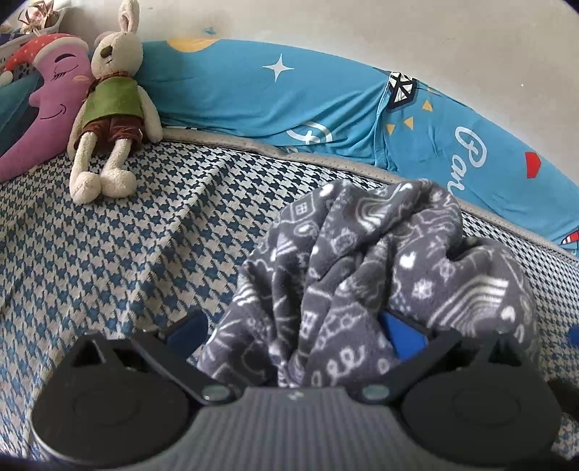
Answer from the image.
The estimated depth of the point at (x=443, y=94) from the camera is 15.0 inches.
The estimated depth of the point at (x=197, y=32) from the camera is 15.4 inches.
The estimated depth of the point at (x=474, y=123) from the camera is 14.7 inches.
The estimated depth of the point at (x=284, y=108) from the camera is 15.7 inches.
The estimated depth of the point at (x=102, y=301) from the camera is 7.9 inches.
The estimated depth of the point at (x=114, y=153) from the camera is 11.5 inches.
